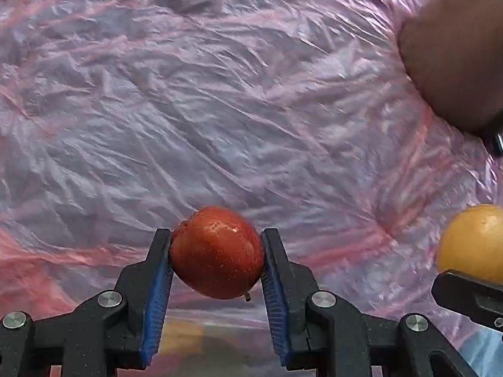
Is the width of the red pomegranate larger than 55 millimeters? no
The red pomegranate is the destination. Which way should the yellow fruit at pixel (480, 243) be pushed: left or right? left
